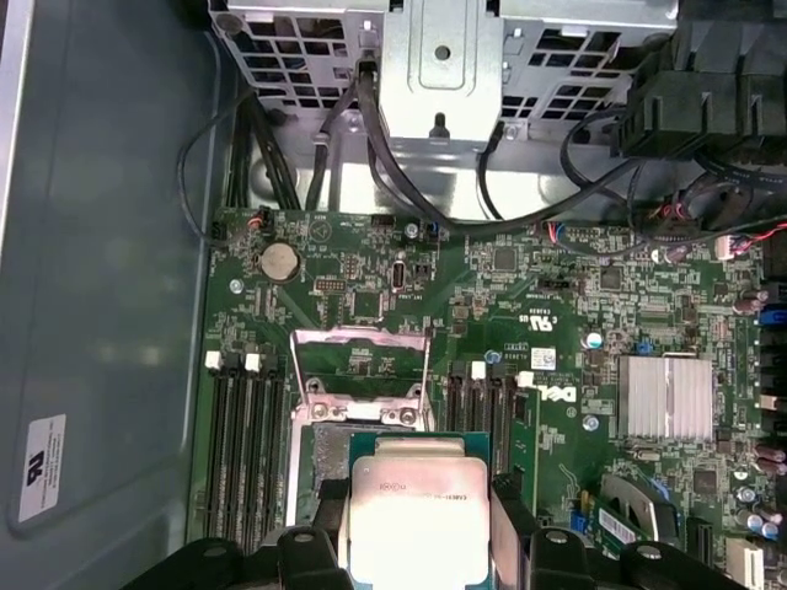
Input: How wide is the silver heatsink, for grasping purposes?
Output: Approx. 4.8 cm
